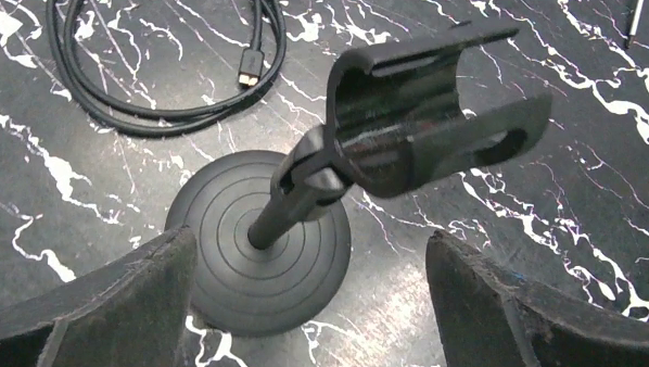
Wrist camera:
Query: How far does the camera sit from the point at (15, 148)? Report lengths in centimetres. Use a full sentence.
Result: The distance between the lens and the point at (15, 148) is 27.7 centimetres.
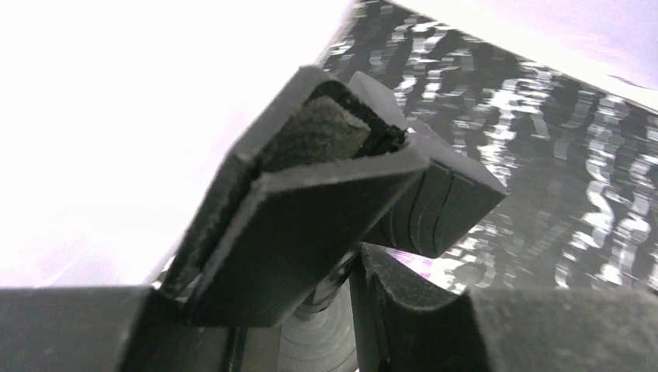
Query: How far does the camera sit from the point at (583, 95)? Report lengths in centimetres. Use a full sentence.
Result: The distance between the lens and the point at (583, 95) is 45.9 centimetres.
